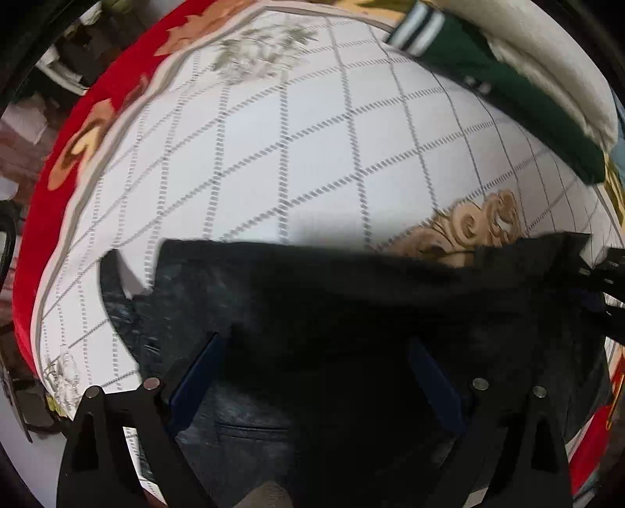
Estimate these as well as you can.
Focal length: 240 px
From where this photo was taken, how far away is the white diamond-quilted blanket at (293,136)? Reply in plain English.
Roughly 15.7 centimeters.

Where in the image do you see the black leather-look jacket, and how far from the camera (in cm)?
(351,332), 11.6 centimeters

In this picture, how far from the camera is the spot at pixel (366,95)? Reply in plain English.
Depth: 15.7 centimeters.

